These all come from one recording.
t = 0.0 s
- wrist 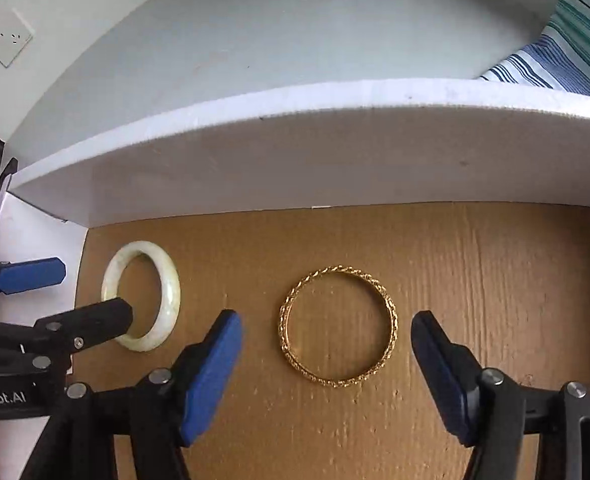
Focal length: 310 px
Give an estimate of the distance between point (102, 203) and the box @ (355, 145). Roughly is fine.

About 0.17 m.

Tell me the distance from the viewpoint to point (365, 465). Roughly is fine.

About 0.13 m.

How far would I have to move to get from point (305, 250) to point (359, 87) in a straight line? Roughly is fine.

About 0.10 m.

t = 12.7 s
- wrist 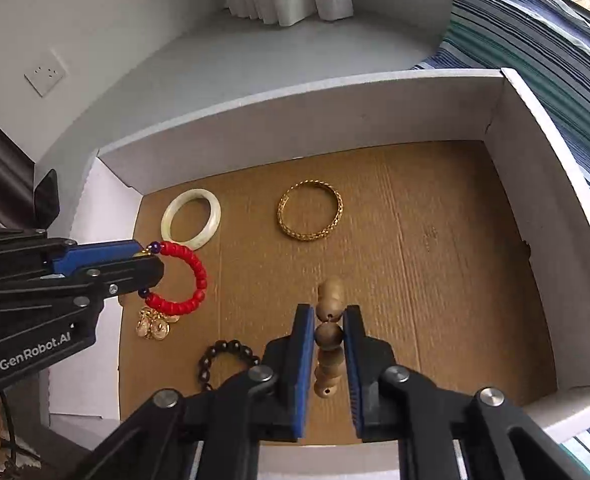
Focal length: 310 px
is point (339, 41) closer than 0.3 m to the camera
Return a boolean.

False

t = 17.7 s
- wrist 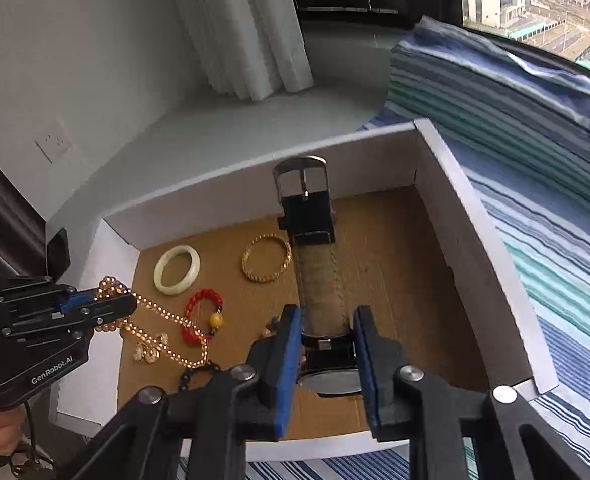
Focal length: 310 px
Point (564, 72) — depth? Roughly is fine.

About 0.24 m.

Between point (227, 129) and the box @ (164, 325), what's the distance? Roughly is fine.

About 0.41 m.

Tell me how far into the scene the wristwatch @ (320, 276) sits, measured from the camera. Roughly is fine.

About 0.12 m.

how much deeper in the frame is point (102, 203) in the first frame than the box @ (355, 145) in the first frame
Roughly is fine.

About 0.06 m.

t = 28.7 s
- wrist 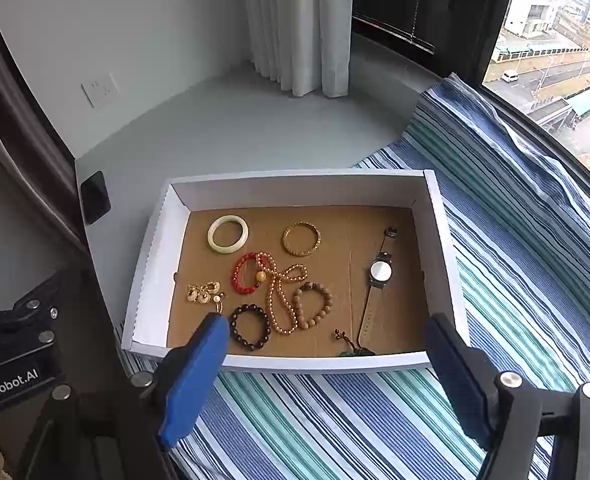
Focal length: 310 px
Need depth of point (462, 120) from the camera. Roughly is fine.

About 0.50 m.

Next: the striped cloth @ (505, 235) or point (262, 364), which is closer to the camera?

Point (262, 364).

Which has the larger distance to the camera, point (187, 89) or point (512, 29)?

Point (187, 89).

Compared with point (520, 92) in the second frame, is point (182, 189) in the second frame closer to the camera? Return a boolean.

False

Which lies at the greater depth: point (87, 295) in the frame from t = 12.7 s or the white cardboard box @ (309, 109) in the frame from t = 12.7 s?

The white cardboard box @ (309, 109) in the frame from t = 12.7 s.

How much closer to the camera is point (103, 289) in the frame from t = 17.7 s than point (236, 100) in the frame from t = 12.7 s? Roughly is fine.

0.06 m.

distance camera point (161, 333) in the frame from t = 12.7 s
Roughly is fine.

About 0.28 m.

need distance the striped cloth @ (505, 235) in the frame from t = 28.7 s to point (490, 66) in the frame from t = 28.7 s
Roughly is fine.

About 0.37 m.

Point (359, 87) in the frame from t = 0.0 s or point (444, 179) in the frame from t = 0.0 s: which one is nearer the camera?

Point (359, 87) in the frame from t = 0.0 s.

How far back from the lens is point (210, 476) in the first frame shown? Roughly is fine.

About 0.15 m.

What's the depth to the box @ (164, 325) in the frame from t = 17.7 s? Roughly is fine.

About 0.36 m.

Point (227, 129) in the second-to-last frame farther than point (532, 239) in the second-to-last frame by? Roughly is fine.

About 0.31 m.

